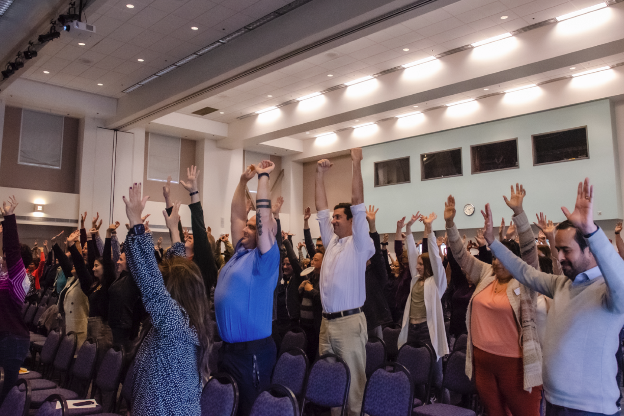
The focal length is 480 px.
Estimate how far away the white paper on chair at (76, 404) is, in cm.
320.5
